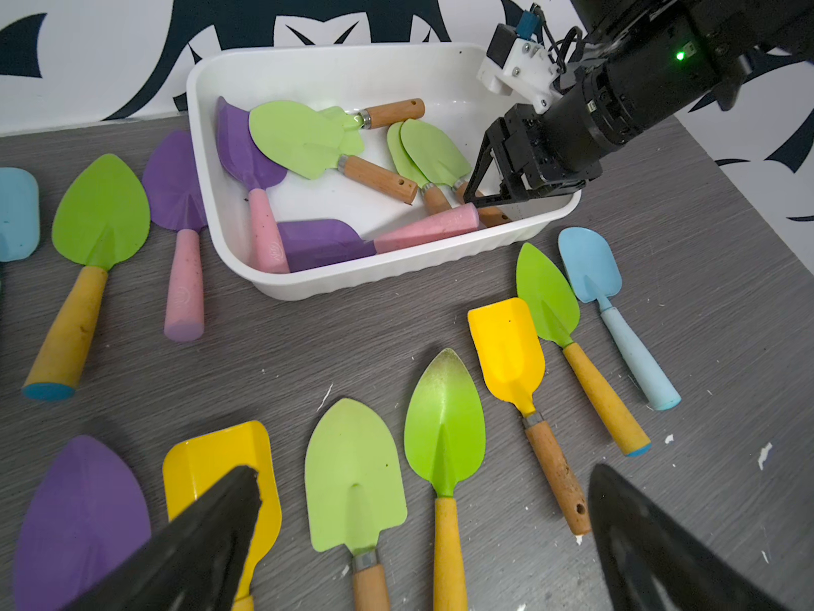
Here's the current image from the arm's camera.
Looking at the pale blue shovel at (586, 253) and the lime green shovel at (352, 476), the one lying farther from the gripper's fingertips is the pale blue shovel.
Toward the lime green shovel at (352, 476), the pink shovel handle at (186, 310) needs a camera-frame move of 13 centimetres right, 12 centimetres down and 1 centimetre forward.
